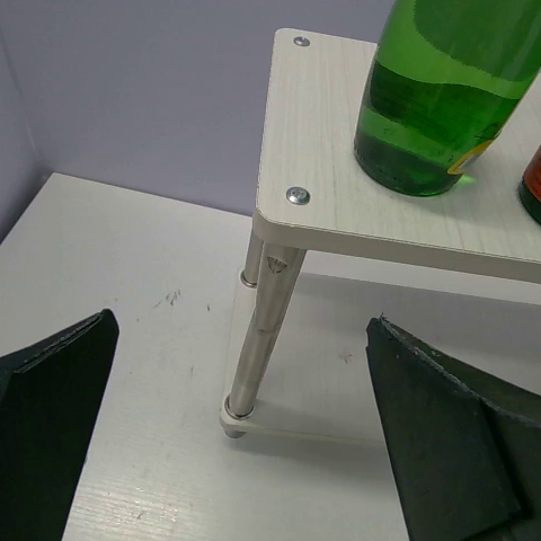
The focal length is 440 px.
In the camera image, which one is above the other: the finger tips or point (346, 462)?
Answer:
the finger tips
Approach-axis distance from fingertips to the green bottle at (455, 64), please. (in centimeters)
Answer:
9.1 cm
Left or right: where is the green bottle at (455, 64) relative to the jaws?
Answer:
right
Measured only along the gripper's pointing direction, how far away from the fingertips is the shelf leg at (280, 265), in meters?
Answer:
0.075 m
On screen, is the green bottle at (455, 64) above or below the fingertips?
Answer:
above
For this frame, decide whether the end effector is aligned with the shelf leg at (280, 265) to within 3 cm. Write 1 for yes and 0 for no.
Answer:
0
